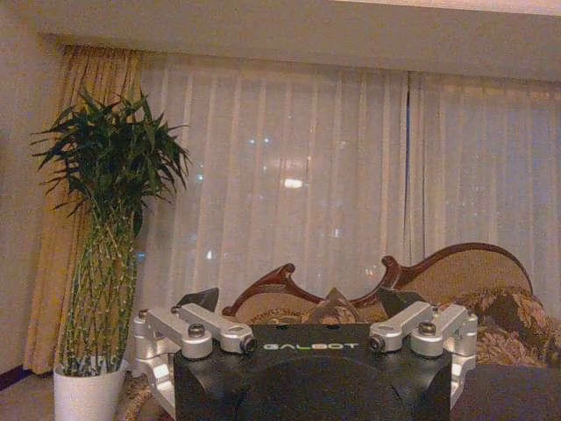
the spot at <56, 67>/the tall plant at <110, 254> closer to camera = tall plant at <110, 254>
